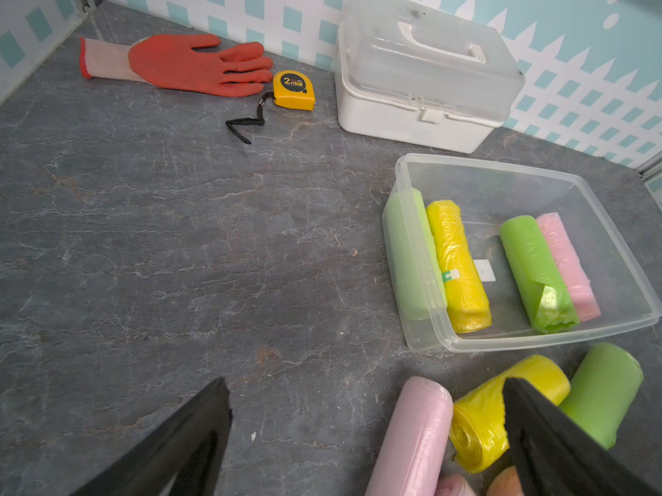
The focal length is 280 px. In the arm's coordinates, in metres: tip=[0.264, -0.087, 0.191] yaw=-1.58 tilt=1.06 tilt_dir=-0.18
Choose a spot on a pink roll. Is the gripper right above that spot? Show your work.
Pink roll: pixel (407, 466)
Going straight down, the gripper lands at: (303, 417)
Gap right in the picture: about 0.077 m
Gap up in the picture: about -0.029 m
Picture right, in the arm's axes = (cos(yaw), sin(yaw)) = (cos(-1.58), sin(-1.58)) = (-0.009, -1.000)
Picture up, in the arm's axes = (-sin(yaw), cos(yaw)) = (1.000, -0.009)
Move = gap right * picture right + gap up * picture up = 0.077 * (-0.009, -1.000) + (-0.029) * (1.000, -0.009) = (-0.030, -0.077) m
Goal = tip + move = (0.264, -0.087) + (-0.030, -0.077) = (0.234, -0.164) m
Length of the move = sqrt((-0.030)^2 + (-0.077)^2) = 0.083 m
Lined up (within 0.02 m)? 0.083 >= 0.02, so no
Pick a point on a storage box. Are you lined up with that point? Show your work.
Storage box: pixel (496, 191)
Going straight down, the gripper lands at: (303, 417)
Gap right in the picture: about 0.229 m
Gap up in the picture: about 0.252 m
Picture right, in the arm's axes = (cos(yaw), sin(yaw)) = (cos(-1.58), sin(-1.58)) = (-0.009, -1.000)
Picture up, in the arm's axes = (-sin(yaw), cos(yaw)) = (1.000, -0.009)
Move = gap right * picture right + gap up * picture up = 0.229 * (-0.009, -1.000) + 0.252 * (1.000, -0.009) = (0.250, -0.231) m
Goal = tip + move = (0.264, -0.087) + (0.250, -0.231) = (0.514, -0.318) m
Length of the move = sqrt(0.250^2 + (-0.231)^2) = 0.340 m
Lined up (within 0.02 m)? 0.340 >= 0.02, so no
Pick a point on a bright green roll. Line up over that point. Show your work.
Bright green roll: pixel (537, 276)
Going straight down, the gripper lands at: (303, 417)
Gap right in the picture: about 0.271 m
Gap up in the picture: about 0.144 m
Picture right, in the arm's axes = (cos(yaw), sin(yaw)) = (cos(-1.58), sin(-1.58)) = (-0.009, -1.000)
Picture up, in the arm's axes = (-sin(yaw), cos(yaw)) = (1.000, -0.009)
Move = gap right * picture right + gap up * picture up = 0.271 * (-0.009, -1.000) + 0.144 * (1.000, -0.009) = (0.142, -0.272) m
Goal = tip + move = (0.264, -0.087) + (0.142, -0.272) = (0.406, -0.359) m
Length of the move = sqrt(0.142^2 + (-0.272)^2) = 0.307 m
Lined up before moving (within 0.02 m)? 0.307 >= 0.02, so no
